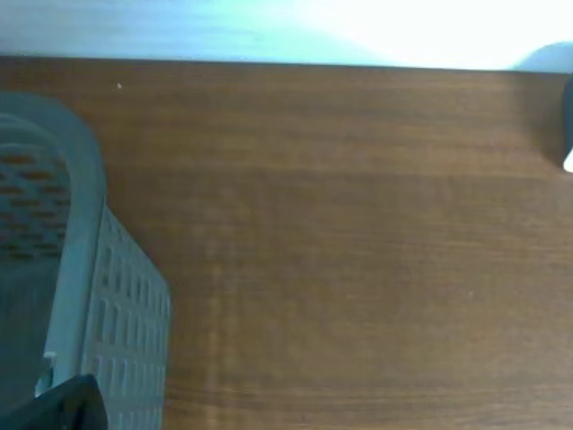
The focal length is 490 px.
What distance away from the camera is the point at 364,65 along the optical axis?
0.634 metres

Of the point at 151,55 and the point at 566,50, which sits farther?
the point at 151,55

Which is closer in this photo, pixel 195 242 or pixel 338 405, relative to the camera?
pixel 338 405

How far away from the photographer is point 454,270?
0.529m

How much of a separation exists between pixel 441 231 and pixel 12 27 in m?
0.577

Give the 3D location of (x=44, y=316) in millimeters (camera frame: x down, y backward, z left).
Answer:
(108, -554, 255)

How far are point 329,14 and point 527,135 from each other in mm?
278

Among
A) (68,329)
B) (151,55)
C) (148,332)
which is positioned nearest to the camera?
(68,329)

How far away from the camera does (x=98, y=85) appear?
670mm

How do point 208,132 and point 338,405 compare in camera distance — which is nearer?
point 338,405

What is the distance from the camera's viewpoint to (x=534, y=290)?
0.509 meters

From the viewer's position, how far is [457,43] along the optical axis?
1.883 ft

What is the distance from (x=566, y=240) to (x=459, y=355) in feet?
0.603

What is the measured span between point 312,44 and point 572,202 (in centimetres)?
36.7

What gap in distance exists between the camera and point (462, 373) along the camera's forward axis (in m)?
0.491

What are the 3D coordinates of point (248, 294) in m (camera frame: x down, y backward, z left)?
(0.089, -0.550, 0.041)

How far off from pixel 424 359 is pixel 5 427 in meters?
0.477

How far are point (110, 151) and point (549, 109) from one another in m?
0.549

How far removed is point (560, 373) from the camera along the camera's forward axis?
47.7 centimetres

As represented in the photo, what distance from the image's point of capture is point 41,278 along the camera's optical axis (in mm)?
568

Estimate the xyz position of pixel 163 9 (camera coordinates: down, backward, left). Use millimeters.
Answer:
(-234, -586, 138)

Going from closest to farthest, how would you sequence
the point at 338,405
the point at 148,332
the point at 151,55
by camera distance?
the point at 148,332 → the point at 338,405 → the point at 151,55

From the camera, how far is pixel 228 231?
0.579 metres
